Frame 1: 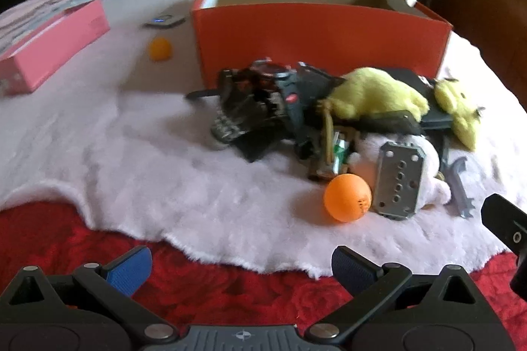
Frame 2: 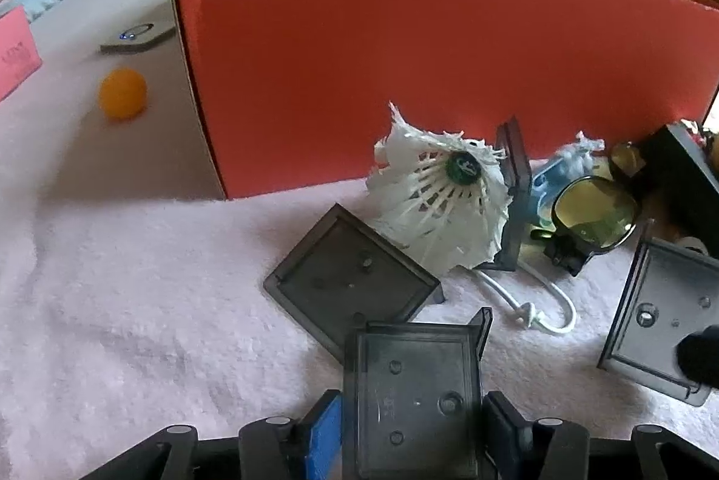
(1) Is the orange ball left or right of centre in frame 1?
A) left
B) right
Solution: B) right
